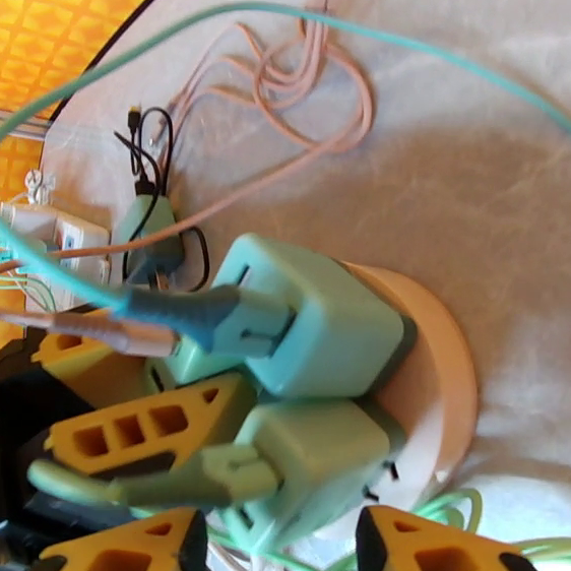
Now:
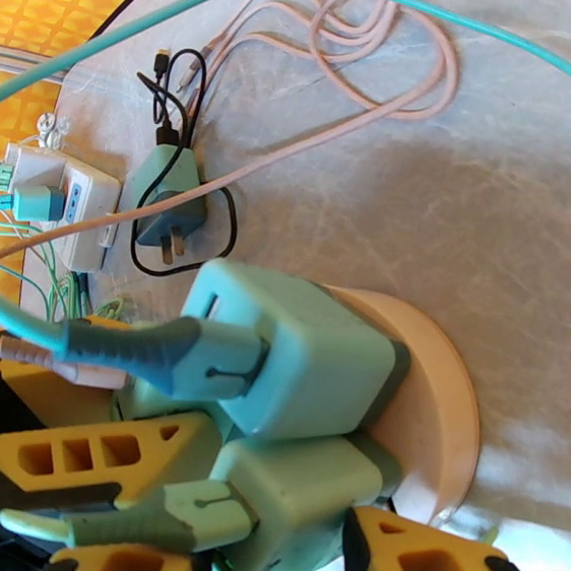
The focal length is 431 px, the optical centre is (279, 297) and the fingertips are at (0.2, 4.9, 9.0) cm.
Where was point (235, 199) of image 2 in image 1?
[206, 238]
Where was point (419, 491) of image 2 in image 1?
[420, 453]
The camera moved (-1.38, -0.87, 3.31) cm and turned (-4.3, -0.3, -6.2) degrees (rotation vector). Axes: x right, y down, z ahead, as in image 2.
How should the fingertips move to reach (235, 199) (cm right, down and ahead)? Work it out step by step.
In image 1: (206, 238)
Lens distortion: small
Without the rotation = (206, 238) rotated by (4.3, 0.3, 6.2) degrees = (216, 197)
Shift in x = 216 - 235 = -19 px
Pixels from centre = 216 - 279 = -63 px
Depth = (focal length · move right - pixels from centre · move ahead) / shift = (431 · (-1.38) - (-63) · 3.31) / (-19) = (-594.78 - (-208.53)) / (-19) = -386.25 / (-19) = 20.3 cm
Right of the camera = (x - centre x) · depth / focal length = (235 - 279) · 20.3 / 431 = -2.1 cm
Down from the camera = (y - centre y) · depth / focal length = (199 - 297) · 20.3 / 431 = -4.6 cm
From the fingertips = (right, down, depth) - fingertips = (-2.1, -4.6, 20.3) - (0.2, 4.9, 9.0) = (-2.3, -9.5, 11.3) cm
Would the fingertips close on that exact spot? no
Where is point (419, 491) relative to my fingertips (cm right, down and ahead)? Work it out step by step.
In image 1: (420, 453)
Lens distortion: too large to triangulate
Estimated depth ≈ 10.2 cm
Right of the camera ≈ 3.8 cm
Down from the camera ≈ 5.2 cm
From the fingertips = (right, down, depth) - fingertips = (3.8, 5.2, 10.2) - (0.2, 4.9, 9.0) = (3.6, 0.3, 1.2) cm
Would the fingertips close on that exact spot? maybe
